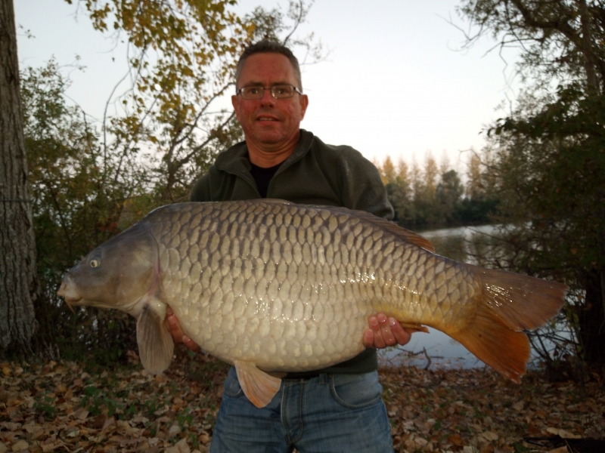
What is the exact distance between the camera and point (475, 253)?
666 cm

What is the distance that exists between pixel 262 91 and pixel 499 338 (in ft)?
3.56

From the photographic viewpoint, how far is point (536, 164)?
6.17 metres

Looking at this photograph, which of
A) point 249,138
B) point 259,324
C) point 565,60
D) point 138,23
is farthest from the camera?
point 565,60

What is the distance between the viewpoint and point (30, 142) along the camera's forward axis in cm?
495

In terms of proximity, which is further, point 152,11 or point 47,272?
point 152,11

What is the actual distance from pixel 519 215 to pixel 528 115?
170 centimetres

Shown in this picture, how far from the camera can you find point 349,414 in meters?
1.44

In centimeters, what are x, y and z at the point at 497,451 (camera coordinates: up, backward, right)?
(-140, -313, 122)

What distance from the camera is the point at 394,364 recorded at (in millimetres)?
7395

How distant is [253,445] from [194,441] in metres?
1.61

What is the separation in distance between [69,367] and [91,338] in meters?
0.99

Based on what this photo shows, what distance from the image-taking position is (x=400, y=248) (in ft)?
4.65

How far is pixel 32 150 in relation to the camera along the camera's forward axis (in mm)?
4891

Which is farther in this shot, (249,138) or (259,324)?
(249,138)

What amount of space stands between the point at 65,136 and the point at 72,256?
4.26ft

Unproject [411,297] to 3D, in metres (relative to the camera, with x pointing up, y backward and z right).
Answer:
(-0.20, -1.40, 0.30)

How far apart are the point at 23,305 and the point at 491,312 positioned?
12.4 feet

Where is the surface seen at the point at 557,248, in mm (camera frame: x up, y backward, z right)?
(-209, -4867, 2474)

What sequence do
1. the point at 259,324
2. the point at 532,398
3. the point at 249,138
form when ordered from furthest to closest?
the point at 532,398 → the point at 249,138 → the point at 259,324

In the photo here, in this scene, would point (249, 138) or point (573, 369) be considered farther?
point (573, 369)

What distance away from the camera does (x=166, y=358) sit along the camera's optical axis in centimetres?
148

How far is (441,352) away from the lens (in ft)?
26.7
